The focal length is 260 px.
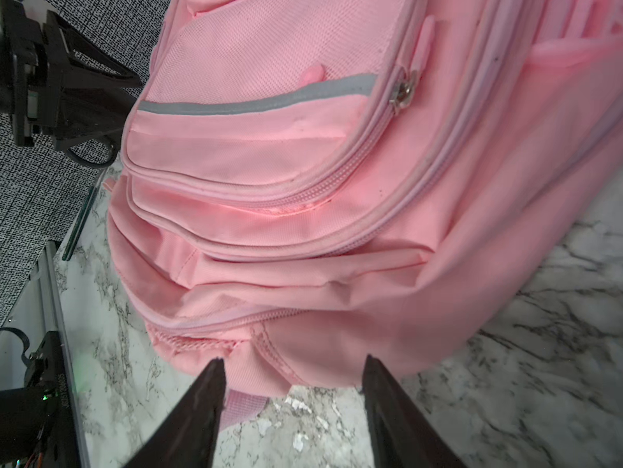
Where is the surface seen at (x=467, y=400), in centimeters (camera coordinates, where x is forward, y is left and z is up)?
(12.0, -6.7, -6.7)

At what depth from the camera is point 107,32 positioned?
0.413 meters

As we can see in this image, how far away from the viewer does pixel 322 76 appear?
0.130 metres

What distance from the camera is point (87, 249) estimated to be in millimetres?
367

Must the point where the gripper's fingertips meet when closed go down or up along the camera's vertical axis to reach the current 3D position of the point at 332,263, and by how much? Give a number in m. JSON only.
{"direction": "up", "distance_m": 0.037}

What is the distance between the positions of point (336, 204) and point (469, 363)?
89mm

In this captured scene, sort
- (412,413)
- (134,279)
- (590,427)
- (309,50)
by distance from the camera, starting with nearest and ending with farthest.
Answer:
(412,413)
(590,427)
(309,50)
(134,279)

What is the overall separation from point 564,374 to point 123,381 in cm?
31.7

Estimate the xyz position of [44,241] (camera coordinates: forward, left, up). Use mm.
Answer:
(466, 509, -14)

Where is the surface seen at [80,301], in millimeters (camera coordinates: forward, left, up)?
(332, 310, -84)

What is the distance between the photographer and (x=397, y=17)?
0.112m

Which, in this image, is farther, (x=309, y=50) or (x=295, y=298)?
(x=309, y=50)

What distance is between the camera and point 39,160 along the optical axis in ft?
1.358

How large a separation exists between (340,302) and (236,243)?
6.0 cm

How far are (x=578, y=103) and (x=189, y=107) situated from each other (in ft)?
0.667

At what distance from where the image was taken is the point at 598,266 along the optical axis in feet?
0.366

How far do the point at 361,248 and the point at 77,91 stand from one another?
0.294 m

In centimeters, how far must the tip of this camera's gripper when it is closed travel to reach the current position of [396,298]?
4.9

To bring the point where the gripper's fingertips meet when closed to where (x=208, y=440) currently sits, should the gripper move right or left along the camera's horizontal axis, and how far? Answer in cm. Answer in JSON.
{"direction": "left", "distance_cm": 2.7}

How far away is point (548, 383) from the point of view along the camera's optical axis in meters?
0.110

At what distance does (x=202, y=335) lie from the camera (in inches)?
5.39

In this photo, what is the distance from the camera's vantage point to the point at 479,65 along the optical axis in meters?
0.100

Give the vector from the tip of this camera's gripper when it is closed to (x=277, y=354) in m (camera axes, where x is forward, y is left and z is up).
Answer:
(0.026, 0.011, -0.003)

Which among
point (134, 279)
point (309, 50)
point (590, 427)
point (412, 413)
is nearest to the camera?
point (412, 413)

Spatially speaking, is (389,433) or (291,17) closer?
(389,433)

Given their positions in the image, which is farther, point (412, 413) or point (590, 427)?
point (590, 427)

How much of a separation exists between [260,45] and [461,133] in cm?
13.5
